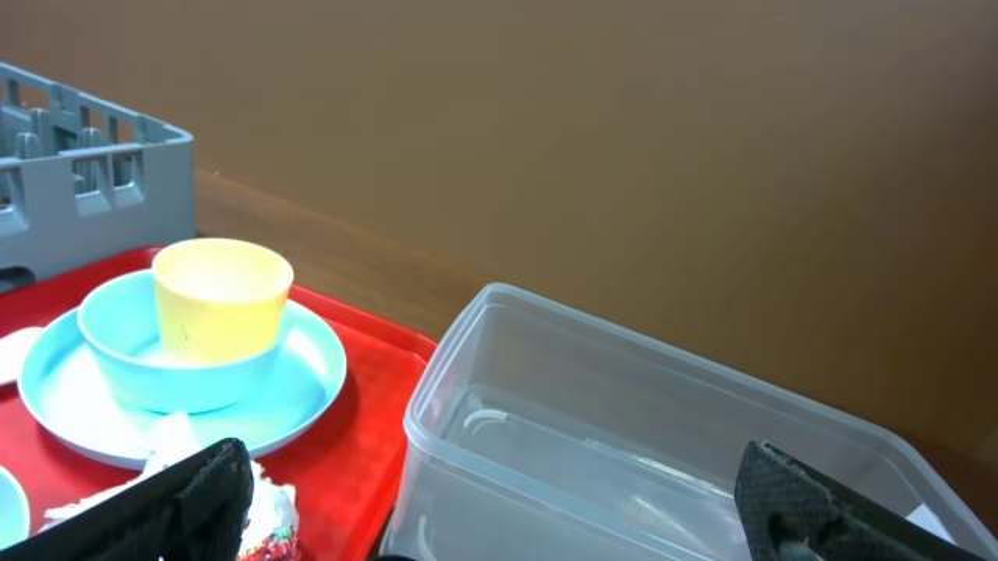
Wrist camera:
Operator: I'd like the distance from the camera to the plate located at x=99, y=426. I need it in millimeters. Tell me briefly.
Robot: 280 millimetres or so.
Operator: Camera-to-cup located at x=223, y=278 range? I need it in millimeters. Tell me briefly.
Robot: Around 307 millimetres.
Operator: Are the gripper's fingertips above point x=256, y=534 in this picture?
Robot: Yes.
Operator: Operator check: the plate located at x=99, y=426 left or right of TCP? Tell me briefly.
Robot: Easy: left.
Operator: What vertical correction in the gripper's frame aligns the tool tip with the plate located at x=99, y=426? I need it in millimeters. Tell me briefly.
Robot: Move 120 millimetres down.
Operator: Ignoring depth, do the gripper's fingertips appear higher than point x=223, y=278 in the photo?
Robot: No.
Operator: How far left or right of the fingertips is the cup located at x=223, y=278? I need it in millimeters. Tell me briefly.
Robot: It's 166 millimetres to the left.
